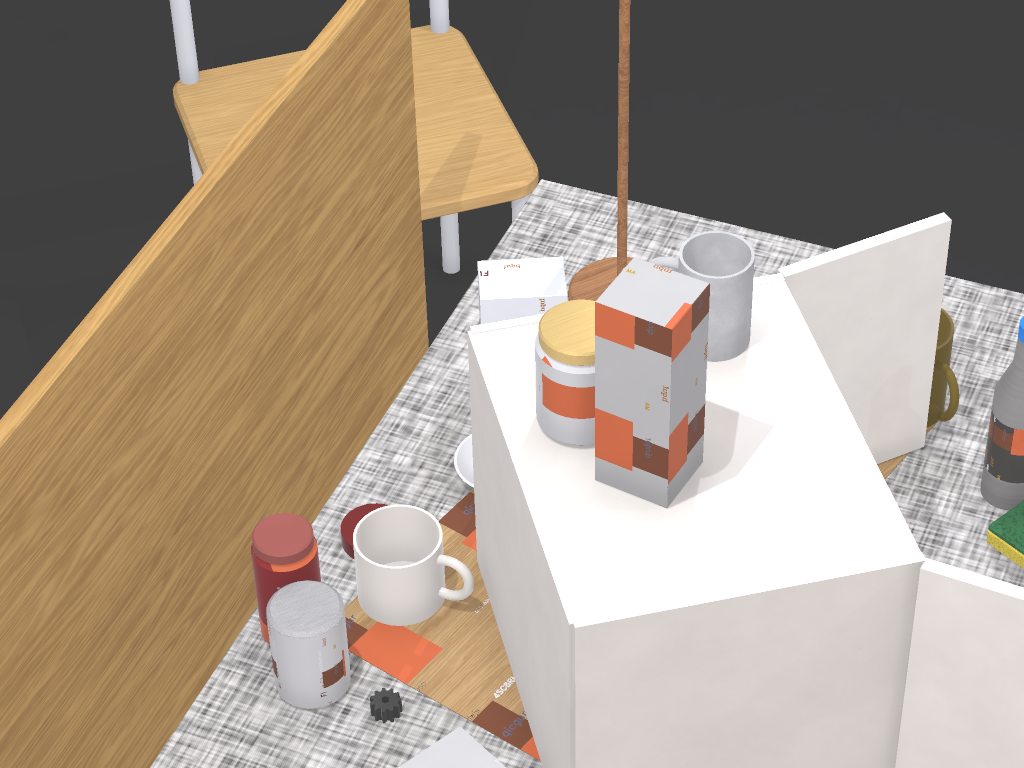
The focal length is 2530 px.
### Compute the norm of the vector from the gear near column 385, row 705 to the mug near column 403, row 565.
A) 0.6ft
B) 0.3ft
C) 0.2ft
A) 0.6ft

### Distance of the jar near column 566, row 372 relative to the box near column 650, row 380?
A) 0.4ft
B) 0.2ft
A) 0.4ft

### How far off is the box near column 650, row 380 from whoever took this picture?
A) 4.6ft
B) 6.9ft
B) 6.9ft

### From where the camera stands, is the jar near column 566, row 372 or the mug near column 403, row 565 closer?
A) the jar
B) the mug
A) the jar

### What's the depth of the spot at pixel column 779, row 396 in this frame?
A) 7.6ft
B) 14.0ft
A) 7.6ft

